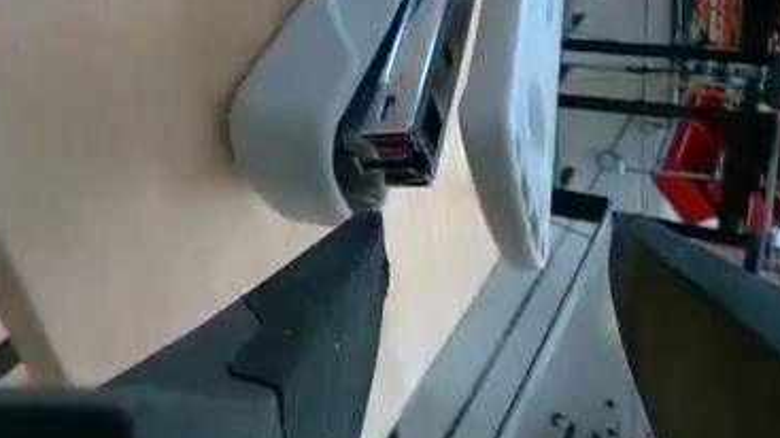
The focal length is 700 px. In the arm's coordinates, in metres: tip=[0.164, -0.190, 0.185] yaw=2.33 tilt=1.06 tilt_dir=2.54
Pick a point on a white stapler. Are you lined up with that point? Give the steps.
White stapler: pixel (341, 111)
Where the gripper would land if lowered straight down: (244, 195)
Error right in the picture ≈ -0.005 m, after correcting for the viewing angle (in raw pixels, the point is right of the landing spot)
Error up in the picture ≈ 0.020 m
Picture right, in the arm's axes = (cos(yaw), sin(yaw)) = (cos(2.33), sin(2.33)) = (-0.688, 0.725)
Picture up, in the arm's axes = (-sin(yaw), cos(yaw)) = (-0.725, -0.688)
Move = error right · picture right + error up · picture up = -0.005 · (-0.688, 0.725) + 0.020 · (-0.725, -0.688) = (-0.011, -0.017) m
Goal = tip + move = (0.164, -0.190) + (-0.011, -0.017) = (0.153, -0.207) m
Length of the move = √((-0.011)² + (-0.017)²) = 0.02025 m
Lined up (within 0.02 m)? 0.02025 ≥ 0.02, so no
